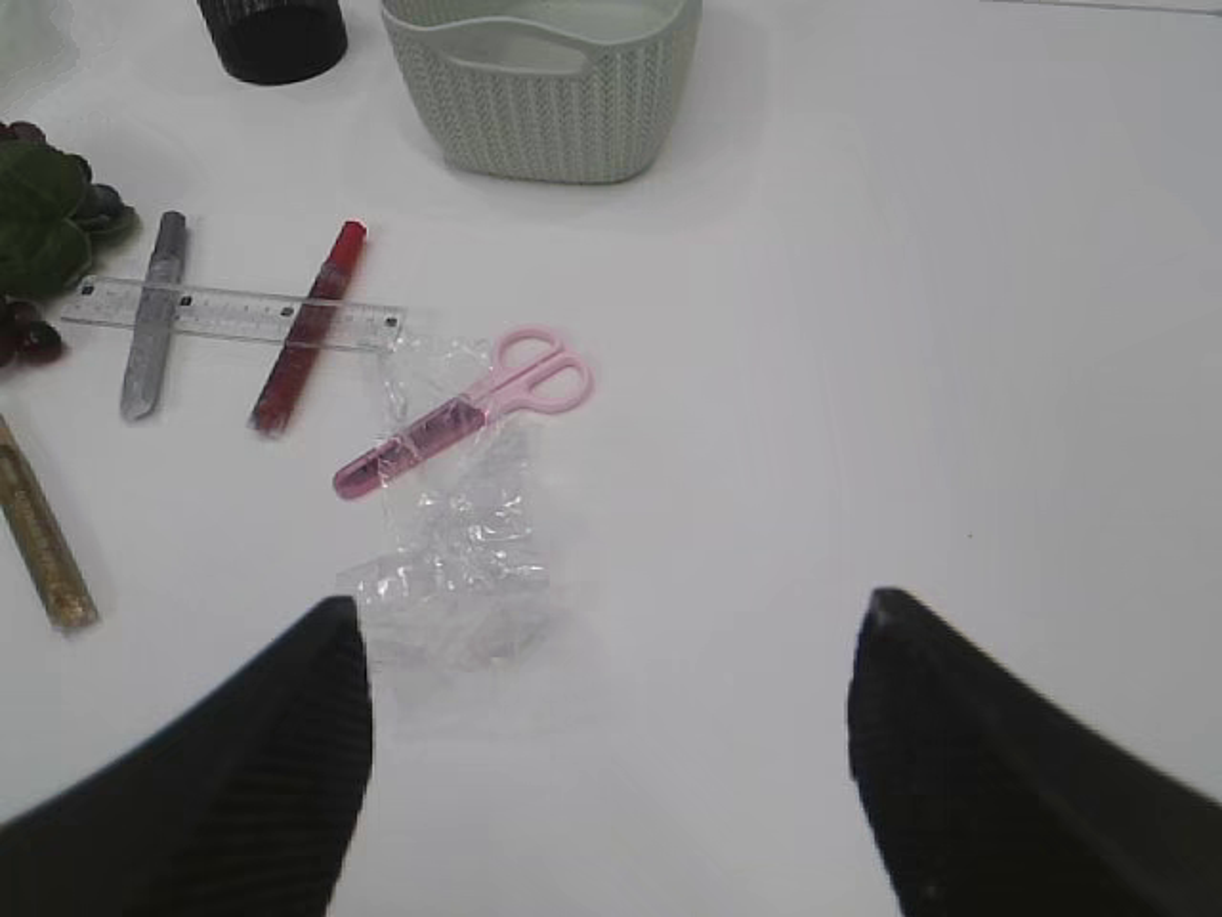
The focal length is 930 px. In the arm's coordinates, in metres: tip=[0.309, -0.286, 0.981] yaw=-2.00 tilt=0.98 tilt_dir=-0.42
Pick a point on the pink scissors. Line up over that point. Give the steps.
Pink scissors: pixel (503, 392)
Spot straight below the gripper: (607, 854)
Offset right in the image: about -0.044 m
Offset up in the image: about 0.192 m
Image right, in the arm's axes = (cos(yaw), sin(yaw)) = (cos(-2.00), sin(-2.00)) = (-0.416, -0.909)
Image up, in the arm's axes = (-sin(yaw), cos(yaw)) = (0.909, -0.416)
Move = offset right * image right + offset up * image up = -0.044 * (-0.416, -0.909) + 0.192 * (0.909, -0.416) = (0.193, -0.040) m
New position = tip + move = (0.309, -0.286) + (0.193, -0.040) = (0.502, -0.326) m
Distance to move = sqrt(0.193^2 + (-0.040)^2) = 0.197 m
Already lined up (within 0.02 m)? 0.197 >= 0.02, so no
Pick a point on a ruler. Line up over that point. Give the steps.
Ruler: pixel (104, 300)
Spot straight below the gripper: (607, 854)
Offset right in the image: about -0.235 m
Offset up in the image: about 0.247 m
Image right, in the arm's axes = (cos(yaw), sin(yaw)) = (cos(-2.00), sin(-2.00)) = (-0.416, -0.909)
Image up, in the arm's axes = (-sin(yaw), cos(yaw)) = (0.909, -0.416)
Move = offset right * image right + offset up * image up = -0.235 * (-0.416, -0.909) + 0.247 * (0.909, -0.416) = (0.322, 0.111) m
New position = tip + move = (0.309, -0.286) + (0.322, 0.111) = (0.631, -0.175) m
Distance to move = sqrt(0.322^2 + 0.111^2) = 0.341 m
Already lined up (within 0.02 m)? 0.341 >= 0.02, so no
